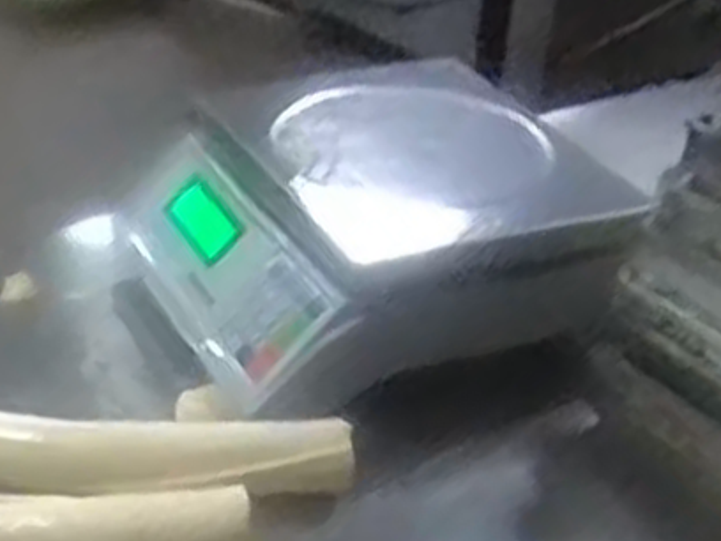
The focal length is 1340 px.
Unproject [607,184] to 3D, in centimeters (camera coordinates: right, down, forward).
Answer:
(17.1, -5.8, 98.5)

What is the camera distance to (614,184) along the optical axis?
98.0 cm

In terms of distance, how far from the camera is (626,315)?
880 millimetres

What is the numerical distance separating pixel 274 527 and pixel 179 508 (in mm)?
112

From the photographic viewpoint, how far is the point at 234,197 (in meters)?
0.975

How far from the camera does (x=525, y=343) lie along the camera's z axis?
929 mm

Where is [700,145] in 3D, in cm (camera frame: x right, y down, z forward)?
(19.9, -7.2, 83.6)

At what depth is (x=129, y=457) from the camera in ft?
2.645

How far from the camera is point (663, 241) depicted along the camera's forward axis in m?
0.864

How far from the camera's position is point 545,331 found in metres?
0.921

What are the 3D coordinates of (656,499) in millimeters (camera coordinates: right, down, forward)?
(190, 150, 892)

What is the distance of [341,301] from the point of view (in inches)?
34.17

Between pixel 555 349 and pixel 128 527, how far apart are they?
0.327 metres

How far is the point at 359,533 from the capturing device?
841 millimetres
